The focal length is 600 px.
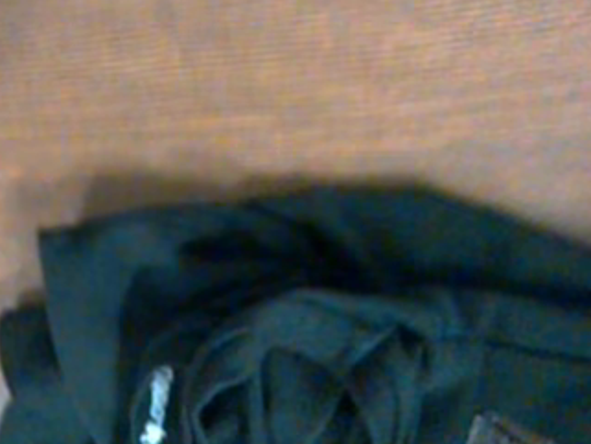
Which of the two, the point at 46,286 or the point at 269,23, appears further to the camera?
the point at 269,23

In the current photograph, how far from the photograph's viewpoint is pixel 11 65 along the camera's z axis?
28.5 cm

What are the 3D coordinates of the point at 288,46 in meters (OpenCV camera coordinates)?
(-0.005, -0.081, 0.284)

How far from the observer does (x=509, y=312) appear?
27.5 cm

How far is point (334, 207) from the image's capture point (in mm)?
278

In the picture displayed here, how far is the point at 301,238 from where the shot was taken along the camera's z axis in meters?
0.28

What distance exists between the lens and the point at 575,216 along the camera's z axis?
283mm

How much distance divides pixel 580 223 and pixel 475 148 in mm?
54

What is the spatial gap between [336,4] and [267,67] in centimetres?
4.1

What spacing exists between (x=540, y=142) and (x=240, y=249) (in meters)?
0.14

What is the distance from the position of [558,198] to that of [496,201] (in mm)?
25

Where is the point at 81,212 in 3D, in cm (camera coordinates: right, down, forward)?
(-10.6, -0.5, 28.5)

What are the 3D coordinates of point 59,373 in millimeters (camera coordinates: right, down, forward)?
(-106, 69, 256)

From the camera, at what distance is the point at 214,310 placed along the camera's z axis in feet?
0.85

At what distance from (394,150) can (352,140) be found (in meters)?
0.02

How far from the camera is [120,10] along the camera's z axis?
284mm

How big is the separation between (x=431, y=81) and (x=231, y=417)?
17.1cm

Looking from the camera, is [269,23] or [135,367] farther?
[269,23]

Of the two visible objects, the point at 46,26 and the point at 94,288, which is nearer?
the point at 94,288

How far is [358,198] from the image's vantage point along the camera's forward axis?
0.922 ft

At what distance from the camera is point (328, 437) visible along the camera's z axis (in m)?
0.25
